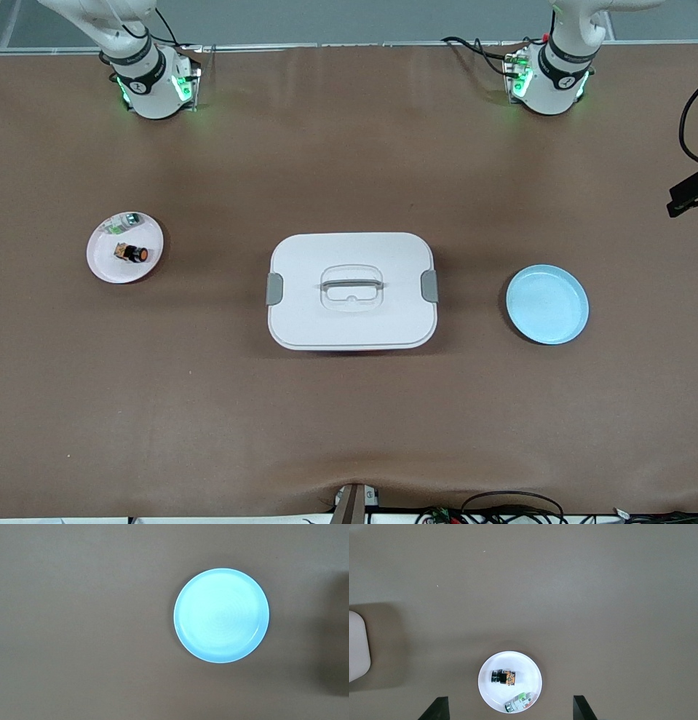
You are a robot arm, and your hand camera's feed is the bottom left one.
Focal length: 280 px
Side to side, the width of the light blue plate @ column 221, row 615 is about 18.7 cm.
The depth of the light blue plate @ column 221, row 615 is 55.6 cm.
